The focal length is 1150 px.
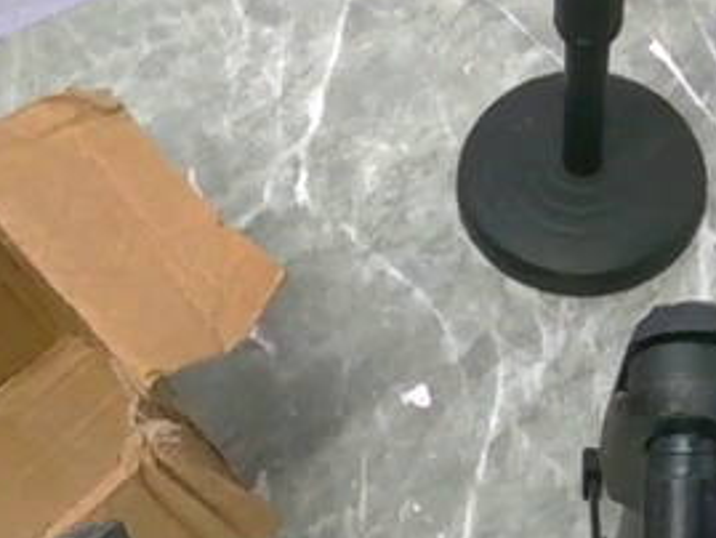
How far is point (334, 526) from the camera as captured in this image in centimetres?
45.8

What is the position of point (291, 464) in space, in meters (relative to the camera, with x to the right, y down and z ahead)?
(-0.026, 0.081, 0.474)

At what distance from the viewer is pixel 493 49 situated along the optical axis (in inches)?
22.11

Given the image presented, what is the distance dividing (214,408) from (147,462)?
0.153 metres

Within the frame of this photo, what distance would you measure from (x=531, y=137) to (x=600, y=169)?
0.035m

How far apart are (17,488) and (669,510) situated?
15.67 inches

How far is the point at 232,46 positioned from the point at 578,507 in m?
0.283

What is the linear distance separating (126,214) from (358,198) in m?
0.157

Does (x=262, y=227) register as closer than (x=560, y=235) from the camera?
No

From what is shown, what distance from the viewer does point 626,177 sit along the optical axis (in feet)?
1.631

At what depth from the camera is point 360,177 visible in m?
0.537

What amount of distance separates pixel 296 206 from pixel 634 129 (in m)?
0.155

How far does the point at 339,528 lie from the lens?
458 millimetres

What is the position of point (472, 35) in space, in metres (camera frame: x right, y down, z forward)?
(0.057, -0.110, 0.567)

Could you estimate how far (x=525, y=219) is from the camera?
49.7 centimetres

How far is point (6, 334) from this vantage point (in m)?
0.487

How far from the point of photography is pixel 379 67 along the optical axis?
1.853ft

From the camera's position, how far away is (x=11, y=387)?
0.504 m

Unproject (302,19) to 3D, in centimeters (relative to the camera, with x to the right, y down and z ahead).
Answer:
(-2.4, -11.9, 58.5)
